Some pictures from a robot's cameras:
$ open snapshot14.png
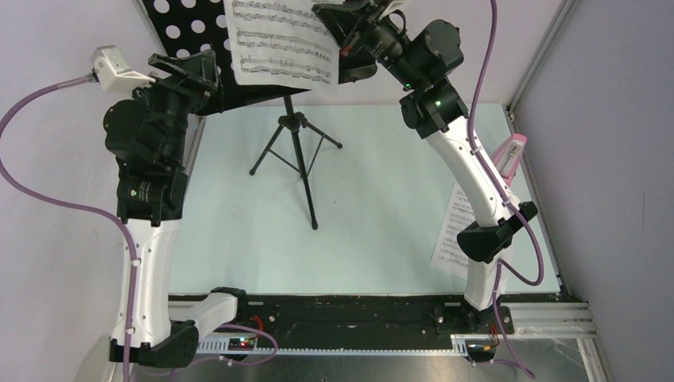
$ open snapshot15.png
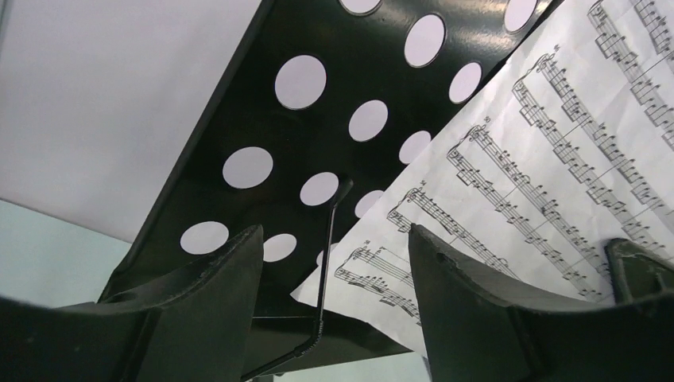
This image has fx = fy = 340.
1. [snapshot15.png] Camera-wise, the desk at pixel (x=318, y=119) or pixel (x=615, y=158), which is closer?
I'd say the desk at pixel (x=318, y=119).
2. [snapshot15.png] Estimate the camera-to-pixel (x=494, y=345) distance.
Around 68 millimetres.
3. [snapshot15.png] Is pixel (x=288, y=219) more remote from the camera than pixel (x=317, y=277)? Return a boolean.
false
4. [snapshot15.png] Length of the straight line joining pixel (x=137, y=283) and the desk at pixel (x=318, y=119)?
112 millimetres
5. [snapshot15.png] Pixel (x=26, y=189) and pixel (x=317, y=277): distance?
Straight line: 652 millimetres.
